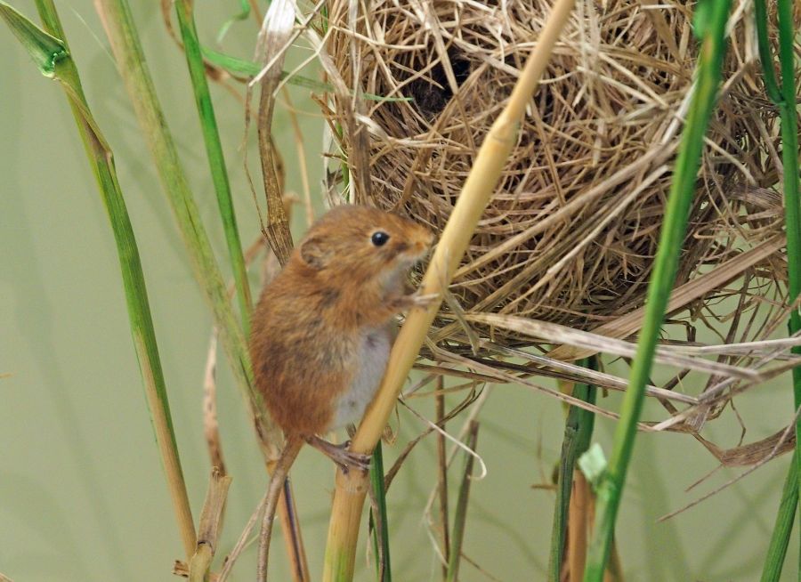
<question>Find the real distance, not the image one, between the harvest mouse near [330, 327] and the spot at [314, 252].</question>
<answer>~1.4 centimetres</answer>
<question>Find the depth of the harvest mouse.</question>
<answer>~20.2 centimetres</answer>
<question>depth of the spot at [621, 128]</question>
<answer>~18.2 centimetres</answer>
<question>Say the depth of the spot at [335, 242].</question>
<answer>~20.2 centimetres</answer>
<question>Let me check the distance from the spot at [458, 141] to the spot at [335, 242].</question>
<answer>~2.9 centimetres</answer>
